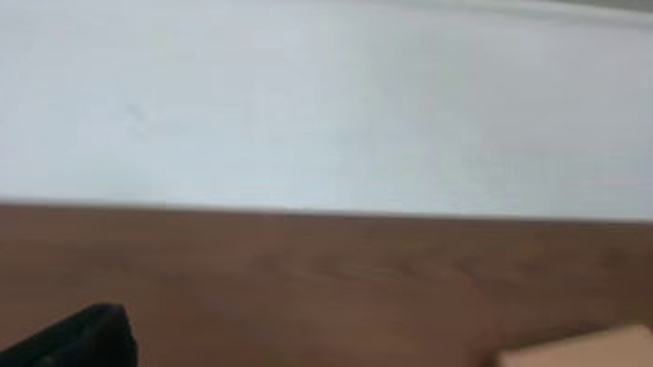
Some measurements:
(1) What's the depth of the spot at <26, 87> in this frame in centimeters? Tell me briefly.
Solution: Roughly 78.5 centimeters.
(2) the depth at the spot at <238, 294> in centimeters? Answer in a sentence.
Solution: The depth is 82.2 centimeters.
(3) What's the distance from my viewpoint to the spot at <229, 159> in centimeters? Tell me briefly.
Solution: 86.7 centimeters, roughly.
